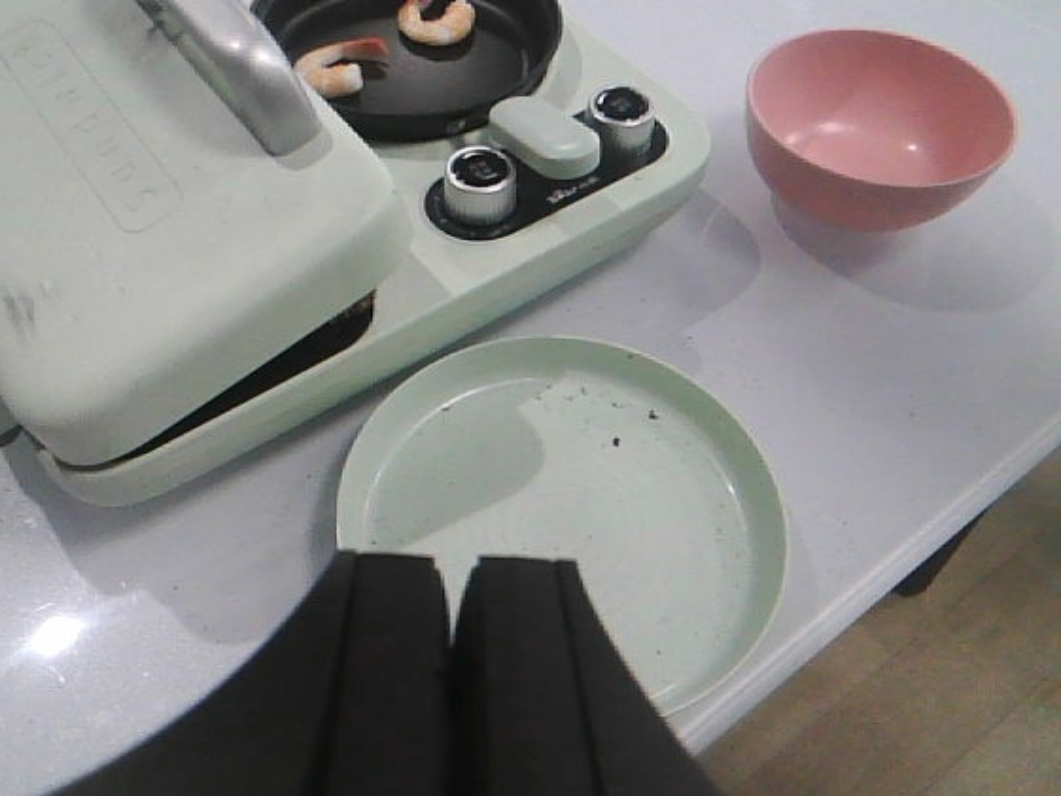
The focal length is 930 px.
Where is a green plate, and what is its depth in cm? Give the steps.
Location: (589, 501)
Edges: (379, 405), (781, 594)
Size in pixels = √((781 − 379)² + (594 − 405)²) = 444 px
Real size ≈ 18.4 cm
Depth = focal length × real size / size in pixels = 930 × 18.4 / 444 = 38.5 cm
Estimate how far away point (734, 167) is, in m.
0.54
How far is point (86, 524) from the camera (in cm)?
40.2
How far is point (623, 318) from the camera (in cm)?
47.2
